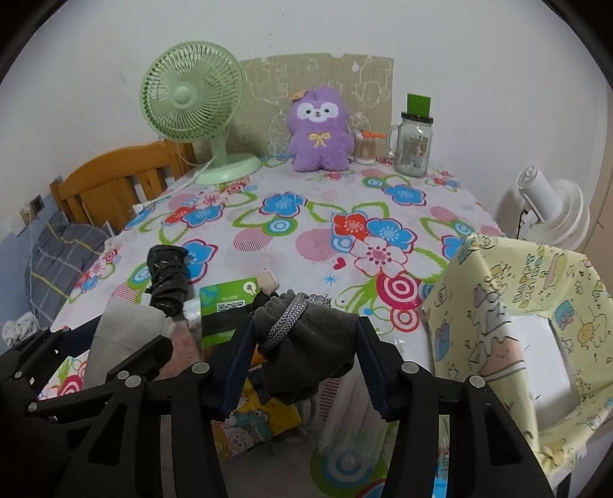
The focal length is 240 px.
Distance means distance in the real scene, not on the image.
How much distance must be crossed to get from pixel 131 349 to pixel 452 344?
0.214m

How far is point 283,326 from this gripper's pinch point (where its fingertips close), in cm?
2.2

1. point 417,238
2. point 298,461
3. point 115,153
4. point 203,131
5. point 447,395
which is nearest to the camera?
point 447,395

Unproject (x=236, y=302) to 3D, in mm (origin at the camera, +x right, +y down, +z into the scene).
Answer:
(-55, 32, 184)

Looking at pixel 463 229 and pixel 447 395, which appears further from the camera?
pixel 463 229

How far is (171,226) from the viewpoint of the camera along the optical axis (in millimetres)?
353

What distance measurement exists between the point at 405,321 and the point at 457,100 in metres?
0.624

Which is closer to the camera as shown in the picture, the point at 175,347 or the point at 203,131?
the point at 175,347

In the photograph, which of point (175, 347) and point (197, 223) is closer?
point (175, 347)

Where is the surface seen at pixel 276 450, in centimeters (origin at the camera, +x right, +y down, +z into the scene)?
(-2.0, 13.3, 12.7)

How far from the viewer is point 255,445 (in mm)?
117

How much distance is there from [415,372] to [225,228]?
0.323m

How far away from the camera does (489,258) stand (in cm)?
13.7

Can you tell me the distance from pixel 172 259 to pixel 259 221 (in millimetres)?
144

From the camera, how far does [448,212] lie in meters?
0.351

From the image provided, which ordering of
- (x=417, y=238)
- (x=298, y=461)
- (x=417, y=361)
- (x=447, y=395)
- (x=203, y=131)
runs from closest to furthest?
1. (x=447, y=395)
2. (x=298, y=461)
3. (x=417, y=361)
4. (x=417, y=238)
5. (x=203, y=131)

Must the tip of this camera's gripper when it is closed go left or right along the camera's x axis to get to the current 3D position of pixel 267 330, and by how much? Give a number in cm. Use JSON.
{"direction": "left", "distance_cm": 1.9}

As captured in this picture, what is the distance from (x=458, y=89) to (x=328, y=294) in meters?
0.648

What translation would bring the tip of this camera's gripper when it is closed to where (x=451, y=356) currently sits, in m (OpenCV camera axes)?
(0.100, 0.029, 0.002)

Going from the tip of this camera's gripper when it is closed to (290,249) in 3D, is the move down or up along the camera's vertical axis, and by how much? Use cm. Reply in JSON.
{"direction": "up", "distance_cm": 5.2}

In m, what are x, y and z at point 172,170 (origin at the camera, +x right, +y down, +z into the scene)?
(-0.403, -0.283, 0.602)

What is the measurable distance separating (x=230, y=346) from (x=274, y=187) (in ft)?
1.272

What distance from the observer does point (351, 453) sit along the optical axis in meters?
0.122

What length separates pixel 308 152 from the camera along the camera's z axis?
461mm

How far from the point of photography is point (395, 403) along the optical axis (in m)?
0.062

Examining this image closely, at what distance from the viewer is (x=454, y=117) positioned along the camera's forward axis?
45.6cm

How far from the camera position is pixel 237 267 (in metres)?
0.271
